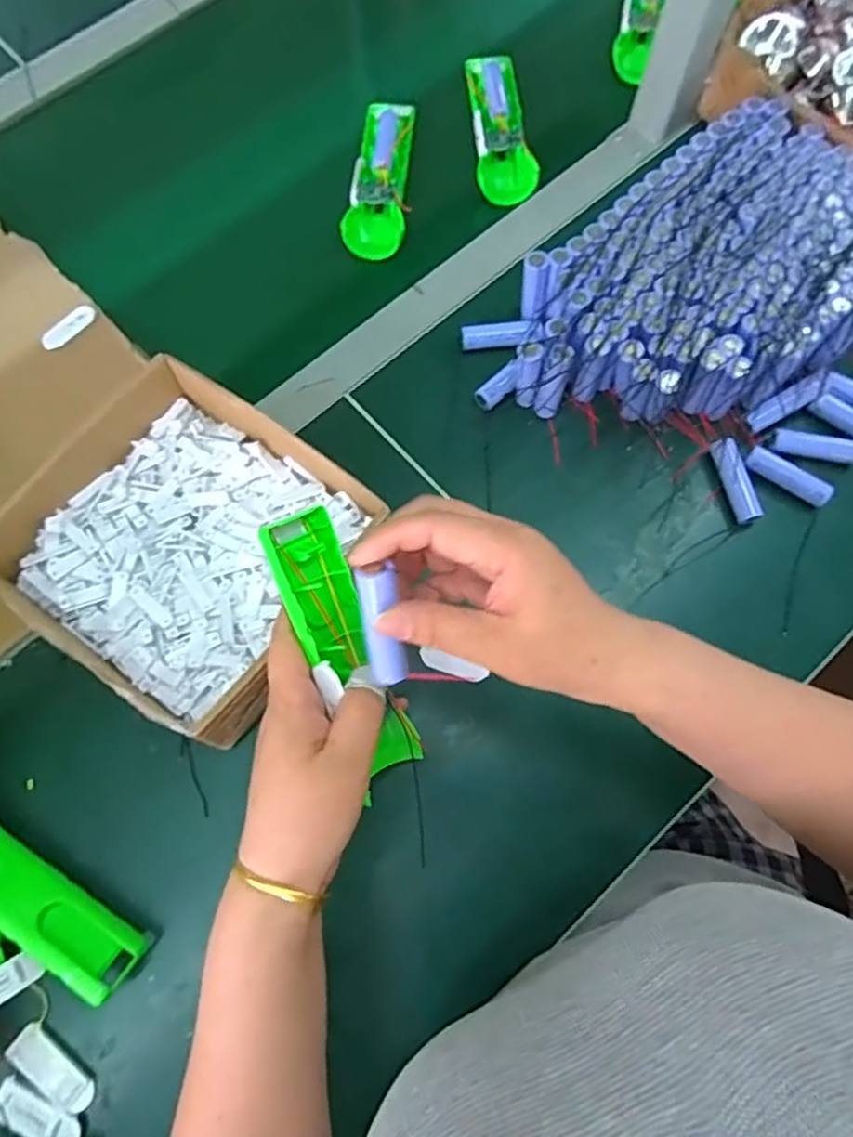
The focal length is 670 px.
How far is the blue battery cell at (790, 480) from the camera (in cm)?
50.9
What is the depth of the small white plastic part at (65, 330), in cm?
55.6
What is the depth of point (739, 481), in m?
0.494
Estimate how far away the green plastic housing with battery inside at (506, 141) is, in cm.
60.7
